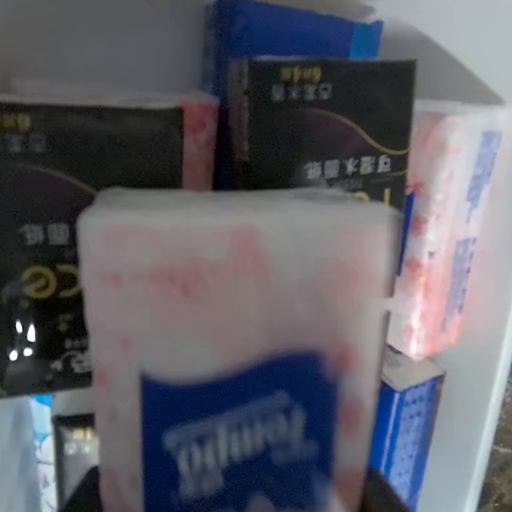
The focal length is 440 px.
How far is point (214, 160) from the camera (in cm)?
11.9
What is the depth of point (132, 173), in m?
0.093
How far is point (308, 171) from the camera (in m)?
0.107
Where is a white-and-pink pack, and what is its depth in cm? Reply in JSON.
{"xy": [237, 287], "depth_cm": 6.9}
